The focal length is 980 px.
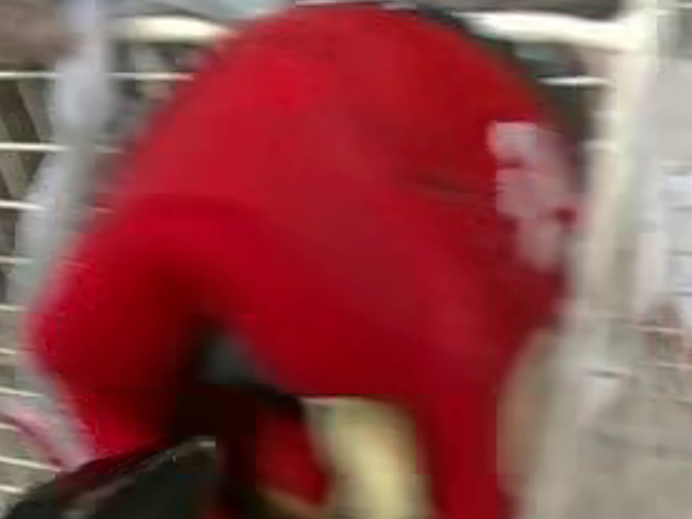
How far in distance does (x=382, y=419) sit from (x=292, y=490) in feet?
0.059

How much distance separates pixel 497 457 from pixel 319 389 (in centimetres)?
1.8

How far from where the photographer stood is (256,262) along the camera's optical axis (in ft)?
0.302

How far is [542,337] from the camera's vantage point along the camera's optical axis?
101mm

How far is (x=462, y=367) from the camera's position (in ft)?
0.300

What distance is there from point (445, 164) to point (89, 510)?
1.92 inches

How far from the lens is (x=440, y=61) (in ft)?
0.363

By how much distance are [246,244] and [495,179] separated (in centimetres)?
2.9

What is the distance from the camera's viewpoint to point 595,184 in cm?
11.3

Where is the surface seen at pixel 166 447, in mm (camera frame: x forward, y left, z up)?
(91, 16, -17)

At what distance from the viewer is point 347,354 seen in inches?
3.65

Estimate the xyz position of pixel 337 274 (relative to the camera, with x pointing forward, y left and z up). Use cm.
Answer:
(9.1, 0.1, -0.2)

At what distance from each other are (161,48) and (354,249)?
0.201 ft

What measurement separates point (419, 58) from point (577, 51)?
0.081ft

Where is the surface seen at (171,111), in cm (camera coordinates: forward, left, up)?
(10.9, 1.8, 1.5)

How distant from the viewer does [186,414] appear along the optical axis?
0.109 m

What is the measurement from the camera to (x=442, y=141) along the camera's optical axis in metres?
0.104

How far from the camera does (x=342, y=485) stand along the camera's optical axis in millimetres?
97
